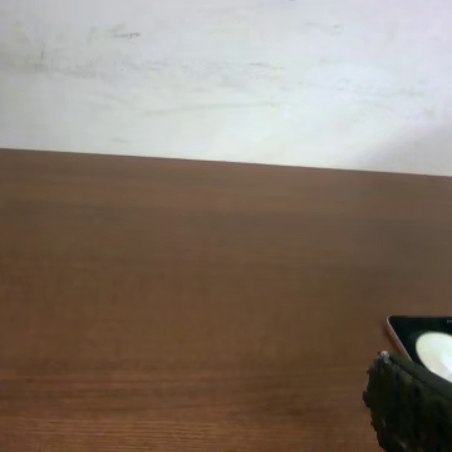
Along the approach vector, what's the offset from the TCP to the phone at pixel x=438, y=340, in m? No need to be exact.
0.19 meters

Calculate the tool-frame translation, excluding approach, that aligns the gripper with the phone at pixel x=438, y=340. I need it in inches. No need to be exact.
8 inches right, then 6 inches down

